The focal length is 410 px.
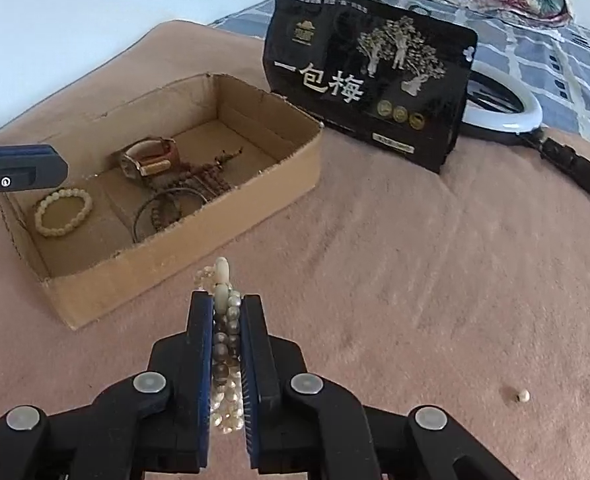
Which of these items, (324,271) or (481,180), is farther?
(481,180)

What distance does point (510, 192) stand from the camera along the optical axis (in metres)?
0.397

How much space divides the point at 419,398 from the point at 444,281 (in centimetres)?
10.3

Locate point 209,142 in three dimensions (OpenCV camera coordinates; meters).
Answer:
(-0.089, -0.102, 0.413)

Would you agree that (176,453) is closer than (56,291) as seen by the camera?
Yes

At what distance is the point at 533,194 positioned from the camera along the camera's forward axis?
1.306 ft

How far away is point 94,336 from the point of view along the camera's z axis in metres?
0.264

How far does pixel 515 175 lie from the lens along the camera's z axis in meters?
0.417

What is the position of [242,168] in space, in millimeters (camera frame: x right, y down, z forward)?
(-50, -68, 386)

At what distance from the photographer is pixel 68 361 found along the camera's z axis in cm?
24.8

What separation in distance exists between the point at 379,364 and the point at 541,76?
28.08 inches

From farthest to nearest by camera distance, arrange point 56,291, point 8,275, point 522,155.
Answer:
point 522,155, point 8,275, point 56,291

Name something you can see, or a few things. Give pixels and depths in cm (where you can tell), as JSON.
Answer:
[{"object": "loose pearl", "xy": [522, 394], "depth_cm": 24.7}, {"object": "box", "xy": [189, 254], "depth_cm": 29.5}, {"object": "ring light", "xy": [506, 108]}, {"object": "pink blanket", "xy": [446, 300], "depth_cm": 30.5}, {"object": "pearl necklace", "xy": [223, 333]}]

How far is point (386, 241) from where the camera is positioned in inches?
13.44

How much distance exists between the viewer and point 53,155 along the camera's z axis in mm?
186

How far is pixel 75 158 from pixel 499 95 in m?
0.593

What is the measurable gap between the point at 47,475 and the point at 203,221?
0.229 meters

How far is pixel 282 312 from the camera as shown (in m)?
0.291
